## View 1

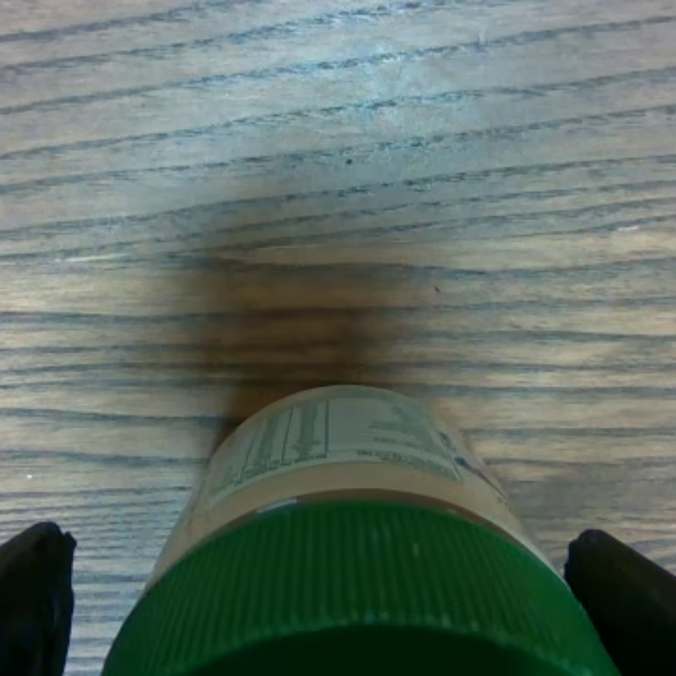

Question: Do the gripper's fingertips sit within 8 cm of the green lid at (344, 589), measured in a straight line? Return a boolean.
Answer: true

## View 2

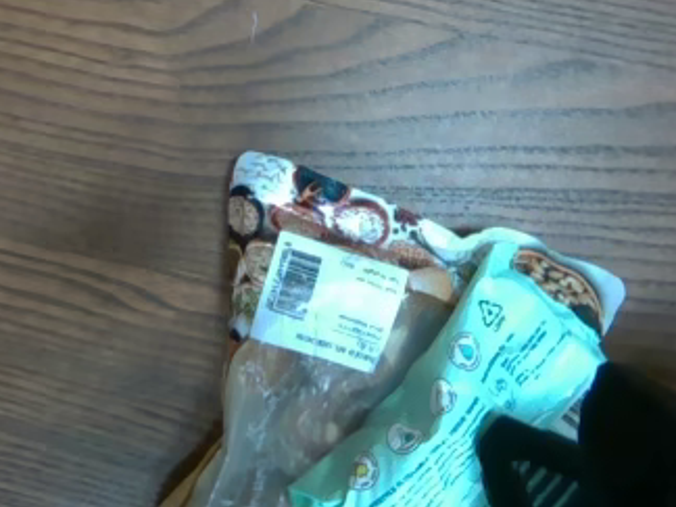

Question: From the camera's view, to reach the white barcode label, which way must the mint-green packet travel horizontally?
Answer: left

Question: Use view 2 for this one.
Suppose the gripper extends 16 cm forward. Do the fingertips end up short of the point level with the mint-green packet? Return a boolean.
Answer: false

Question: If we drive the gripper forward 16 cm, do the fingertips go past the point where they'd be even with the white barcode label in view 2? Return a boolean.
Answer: true

